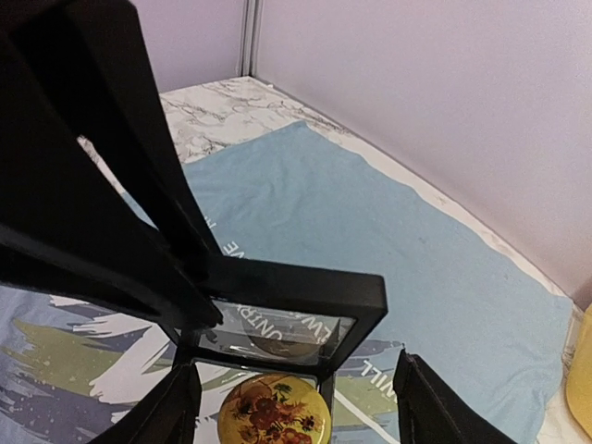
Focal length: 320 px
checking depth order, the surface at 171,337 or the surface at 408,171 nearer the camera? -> surface at 171,337
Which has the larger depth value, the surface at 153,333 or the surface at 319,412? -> surface at 153,333
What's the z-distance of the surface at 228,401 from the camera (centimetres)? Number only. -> 10.9
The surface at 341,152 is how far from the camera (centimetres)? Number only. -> 44.2
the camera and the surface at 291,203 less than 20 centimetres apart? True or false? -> false
